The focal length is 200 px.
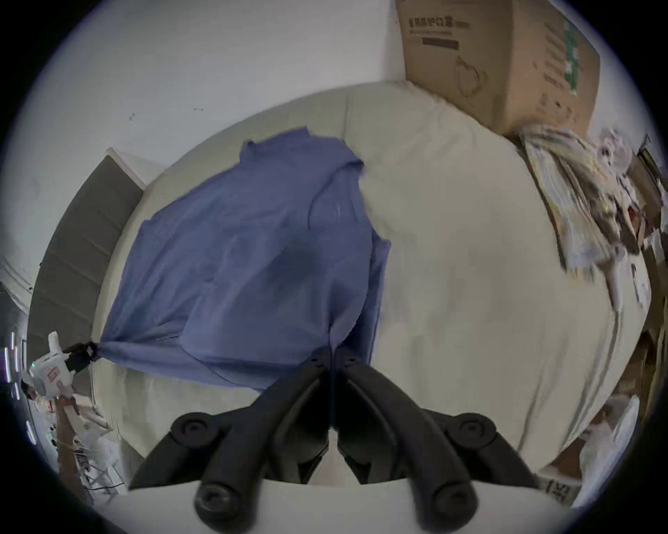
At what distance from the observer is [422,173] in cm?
25.9

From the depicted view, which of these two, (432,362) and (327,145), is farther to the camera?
(327,145)

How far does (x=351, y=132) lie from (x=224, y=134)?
24.29 inches

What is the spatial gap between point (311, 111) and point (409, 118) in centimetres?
30.6

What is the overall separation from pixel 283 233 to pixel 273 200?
0.072 m

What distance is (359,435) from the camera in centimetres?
6.6

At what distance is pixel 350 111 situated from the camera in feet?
1.385

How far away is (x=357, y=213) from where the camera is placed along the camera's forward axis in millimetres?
240

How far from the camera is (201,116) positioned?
58.5 cm

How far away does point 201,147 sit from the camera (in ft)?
2.068

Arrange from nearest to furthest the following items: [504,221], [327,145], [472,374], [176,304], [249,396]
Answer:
[472,374] → [249,396] → [504,221] → [176,304] → [327,145]

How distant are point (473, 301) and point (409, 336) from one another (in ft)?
0.254

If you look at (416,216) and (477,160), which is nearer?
(416,216)

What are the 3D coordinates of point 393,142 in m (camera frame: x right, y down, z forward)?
(0.112, -0.235, 0.312)

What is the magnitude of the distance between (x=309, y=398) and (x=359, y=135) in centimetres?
42.6

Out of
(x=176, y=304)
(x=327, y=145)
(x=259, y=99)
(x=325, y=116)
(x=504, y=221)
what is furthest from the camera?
(x=259, y=99)

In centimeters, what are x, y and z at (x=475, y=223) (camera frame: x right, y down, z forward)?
(17.9, -5.6, 20.4)

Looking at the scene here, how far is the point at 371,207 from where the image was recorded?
24.6 centimetres

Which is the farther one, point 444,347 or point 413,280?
point 413,280

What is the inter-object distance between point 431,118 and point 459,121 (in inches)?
2.78

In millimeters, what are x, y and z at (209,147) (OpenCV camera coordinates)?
(-483, -465, 577)

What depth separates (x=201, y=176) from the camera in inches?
17.52

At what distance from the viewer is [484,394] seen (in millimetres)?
123
